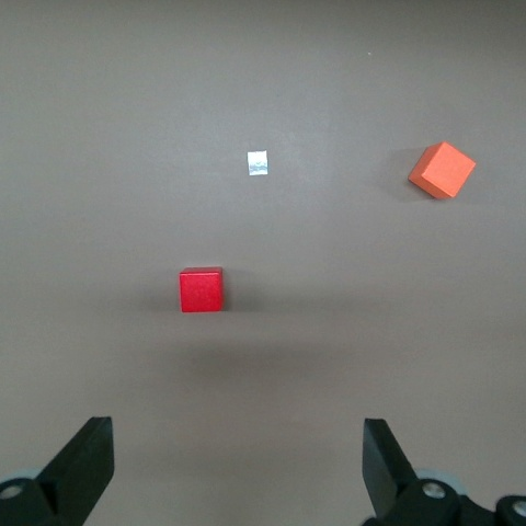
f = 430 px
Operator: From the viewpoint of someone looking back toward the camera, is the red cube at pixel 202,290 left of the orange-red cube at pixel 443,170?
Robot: no
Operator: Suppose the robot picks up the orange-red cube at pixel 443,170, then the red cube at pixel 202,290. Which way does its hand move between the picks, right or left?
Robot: left
